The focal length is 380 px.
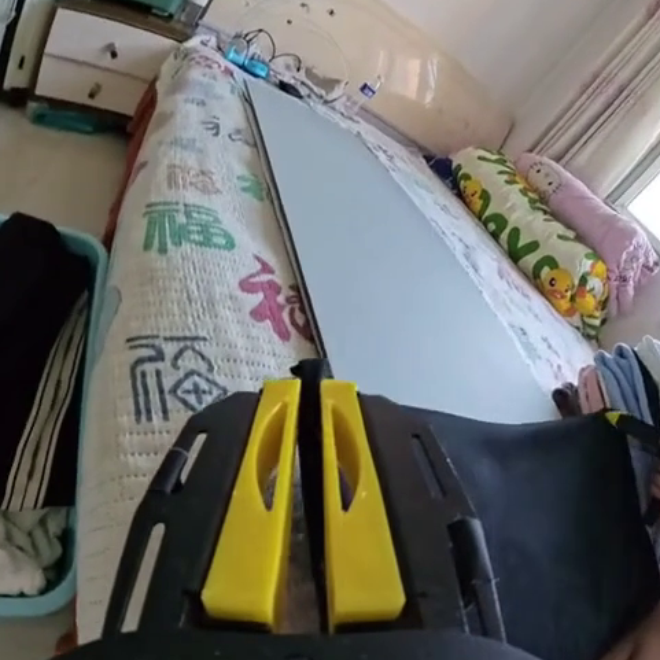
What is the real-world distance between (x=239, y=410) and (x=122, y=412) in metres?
0.16

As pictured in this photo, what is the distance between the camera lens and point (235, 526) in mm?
69

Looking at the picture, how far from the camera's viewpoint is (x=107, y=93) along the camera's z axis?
1.18 metres

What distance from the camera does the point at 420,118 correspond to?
83.01 inches

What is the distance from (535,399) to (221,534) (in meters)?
0.59

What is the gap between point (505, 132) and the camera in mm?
2320

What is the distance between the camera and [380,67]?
72.96 inches

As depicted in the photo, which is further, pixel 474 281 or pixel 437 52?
pixel 437 52

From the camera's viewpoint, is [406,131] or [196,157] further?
[406,131]

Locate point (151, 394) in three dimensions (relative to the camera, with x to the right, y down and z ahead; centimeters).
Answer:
(-11.5, 4.0, 22.8)

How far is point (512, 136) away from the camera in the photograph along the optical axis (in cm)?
228.0

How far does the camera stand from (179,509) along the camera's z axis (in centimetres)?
7.1

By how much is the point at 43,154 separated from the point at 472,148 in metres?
1.94

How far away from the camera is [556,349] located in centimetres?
91.8

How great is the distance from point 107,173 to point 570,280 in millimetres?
1740

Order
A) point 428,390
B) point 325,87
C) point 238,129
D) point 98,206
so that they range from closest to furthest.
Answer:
point 428,390 → point 238,129 → point 98,206 → point 325,87

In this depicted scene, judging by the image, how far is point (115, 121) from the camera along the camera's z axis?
1.27 metres

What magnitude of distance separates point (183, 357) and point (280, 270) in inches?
6.67

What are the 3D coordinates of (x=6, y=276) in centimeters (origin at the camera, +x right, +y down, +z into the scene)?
(-40.9, -7.9, 38.1)

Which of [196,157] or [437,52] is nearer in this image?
[196,157]

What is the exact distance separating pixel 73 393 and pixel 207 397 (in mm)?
285

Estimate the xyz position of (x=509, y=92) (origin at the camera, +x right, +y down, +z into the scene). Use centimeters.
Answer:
(119.0, -157.7, 213.9)

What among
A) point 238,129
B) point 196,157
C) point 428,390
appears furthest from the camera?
point 238,129
